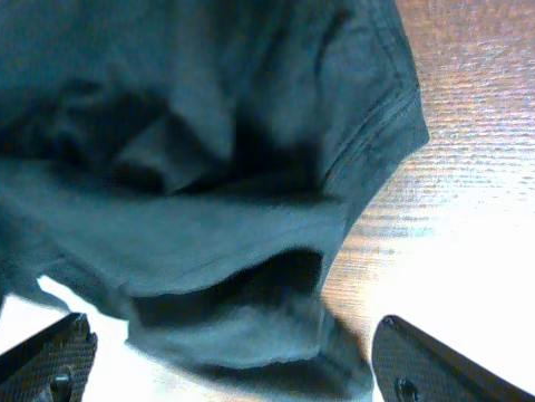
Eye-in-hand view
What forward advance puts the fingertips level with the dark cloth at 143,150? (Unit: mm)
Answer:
83 mm.
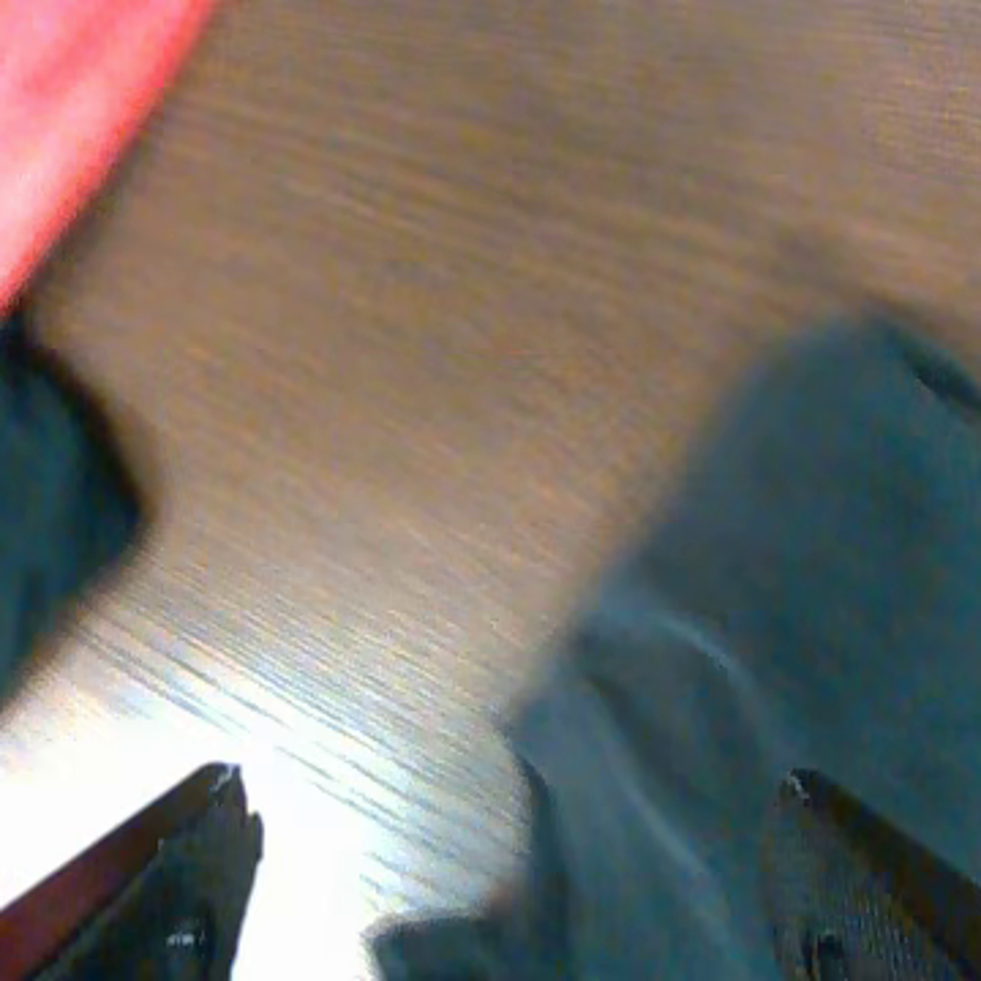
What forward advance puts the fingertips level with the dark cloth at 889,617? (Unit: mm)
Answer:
83 mm.
